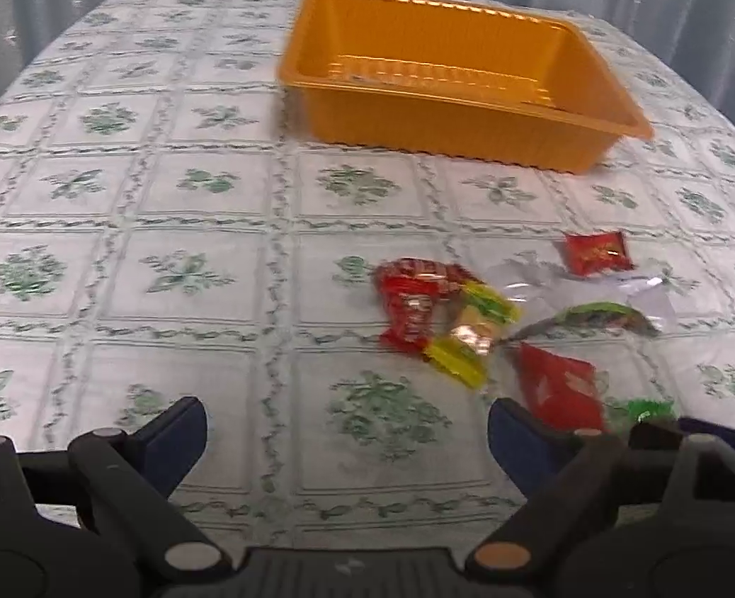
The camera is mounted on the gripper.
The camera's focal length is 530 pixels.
1. The spot at pixel (117, 4) — depth?
The depth is 56.4 cm.
2. Who is nearer to the camera, the spot at pixel (178, 33) or the spot at pixel (90, 206)?
It looks like the spot at pixel (90, 206) is nearer.
3. Tell me whether the spot at pixel (559, 487) is closer to the camera than the spot at pixel (161, 51). Return a boolean.
true
4. Kindly provide the distance between the spot at pixel (559, 487) and the spot at pixel (178, 33).
Somewhere around 58.9 cm.
5. Which is farther out, the spot at pixel (54, 136) or the spot at pixel (48, 483)?
The spot at pixel (54, 136) is further.
